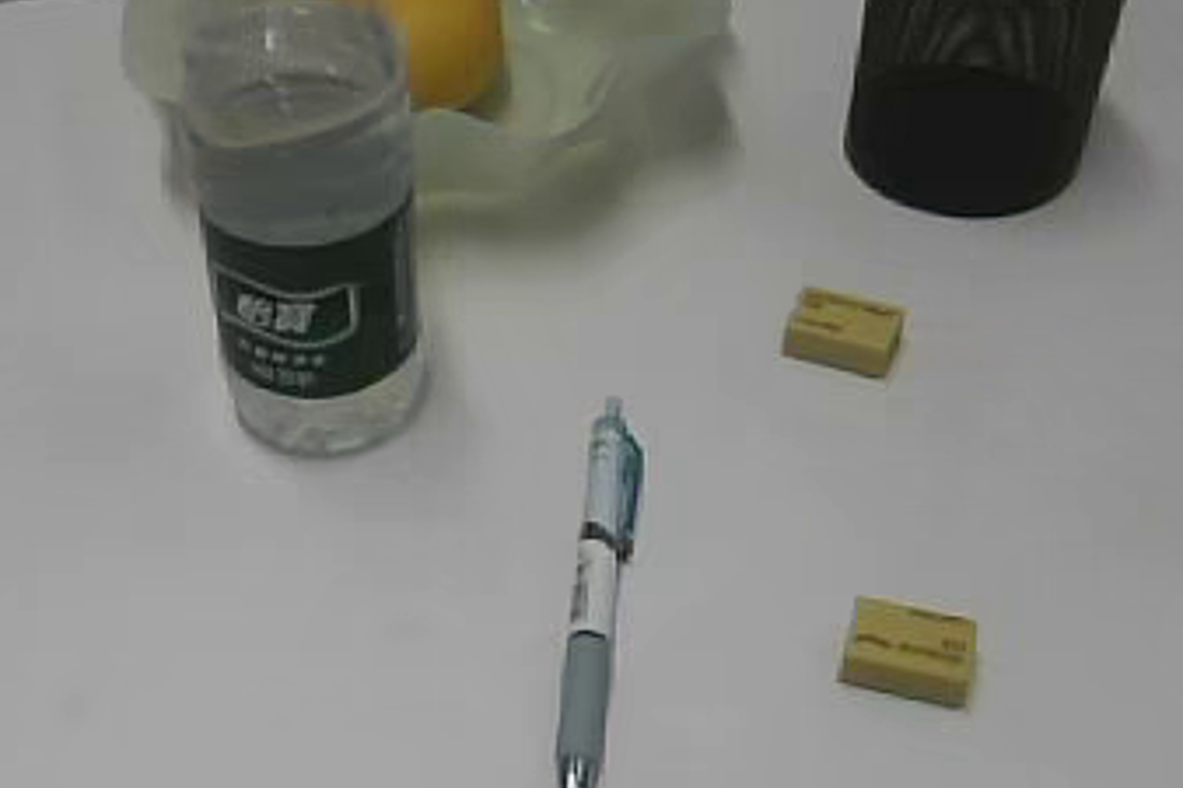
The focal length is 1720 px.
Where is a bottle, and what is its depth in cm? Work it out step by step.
Position in the image: (299, 103)
Opposite edges: (192, 165), (409, 154)
Span in pixels = √((409 − 192)² + (165 − 154)²) = 217 px
Real span ≈ 5.5 cm
Depth = focal length × real span ÷ span in pixels = 1720 × 5.5 ÷ 217 = 43.6 cm
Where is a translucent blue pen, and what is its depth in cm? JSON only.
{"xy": [617, 460], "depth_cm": 48.8}
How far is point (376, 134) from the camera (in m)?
0.43
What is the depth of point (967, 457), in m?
0.50
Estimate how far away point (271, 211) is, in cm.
43.2
